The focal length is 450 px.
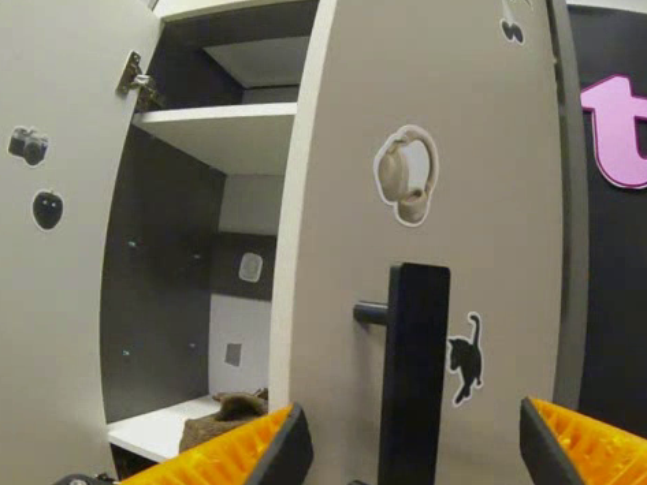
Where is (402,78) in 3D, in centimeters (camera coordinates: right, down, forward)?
(3.6, -8.8, 19.1)

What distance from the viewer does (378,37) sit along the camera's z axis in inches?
7.15

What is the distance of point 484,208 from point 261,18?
412mm

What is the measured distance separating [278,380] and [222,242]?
1.869ft

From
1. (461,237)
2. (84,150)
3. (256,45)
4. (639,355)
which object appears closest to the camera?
(461,237)

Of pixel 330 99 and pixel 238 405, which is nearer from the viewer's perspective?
pixel 330 99

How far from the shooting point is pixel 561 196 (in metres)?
0.296

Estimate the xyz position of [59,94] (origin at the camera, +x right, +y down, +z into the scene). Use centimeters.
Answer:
(-27.6, -15.4, 35.9)

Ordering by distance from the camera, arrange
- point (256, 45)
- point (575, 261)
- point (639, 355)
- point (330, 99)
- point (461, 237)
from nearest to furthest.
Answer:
point (330, 99)
point (461, 237)
point (575, 261)
point (256, 45)
point (639, 355)

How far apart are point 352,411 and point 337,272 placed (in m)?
0.066

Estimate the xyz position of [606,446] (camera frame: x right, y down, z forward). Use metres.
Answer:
(0.076, 0.070, 0.094)

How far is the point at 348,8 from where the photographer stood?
170mm

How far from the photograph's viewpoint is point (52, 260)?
1.264 ft

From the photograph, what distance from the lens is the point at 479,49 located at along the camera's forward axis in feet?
0.774

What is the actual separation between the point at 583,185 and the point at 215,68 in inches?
21.77

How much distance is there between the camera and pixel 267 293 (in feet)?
2.200

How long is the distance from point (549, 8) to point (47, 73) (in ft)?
1.644

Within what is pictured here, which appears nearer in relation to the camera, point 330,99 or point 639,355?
point 330,99

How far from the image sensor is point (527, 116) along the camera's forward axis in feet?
0.883

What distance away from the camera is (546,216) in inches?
10.90

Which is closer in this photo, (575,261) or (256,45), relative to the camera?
(575,261)

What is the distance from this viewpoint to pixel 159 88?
1.656 ft

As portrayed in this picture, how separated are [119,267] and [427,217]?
0.426 m
